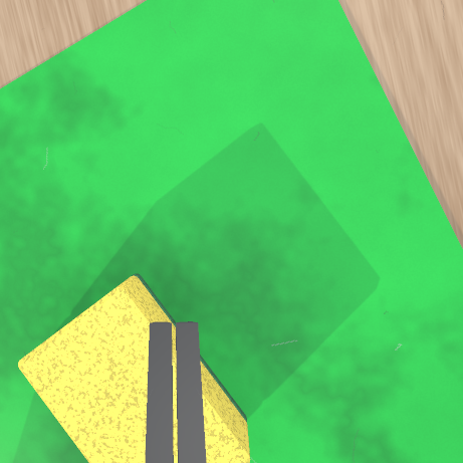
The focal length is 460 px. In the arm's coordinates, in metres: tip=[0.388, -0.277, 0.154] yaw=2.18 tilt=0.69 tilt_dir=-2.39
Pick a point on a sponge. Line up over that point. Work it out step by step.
Sponge: at (113, 386)
Spot straight below the gripper: (200, 274)
Offset right in the image ~ -0.035 m
Offset up in the image ~ -0.041 m
Image right, in the arm's axes = (cos(yaw), sin(yaw)) = (cos(2.18), sin(2.18)) = (-0.572, 0.820)
Image up, in the arm's axes = (-sin(yaw), cos(yaw)) = (-0.820, -0.572)
Move = offset right * image right + offset up * image up = -0.035 * (-0.572, 0.820) + (-0.041) * (-0.820, -0.572) = (0.054, -0.005) m
Goal = tip + move = (0.388, -0.277) + (0.054, -0.005) = (0.442, -0.282) m
Distance to move = sqrt(0.054**2 + (-0.005)**2) = 0.054 m
Lined up before the move (within 0.02 m)? 0.054 >= 0.02, so no
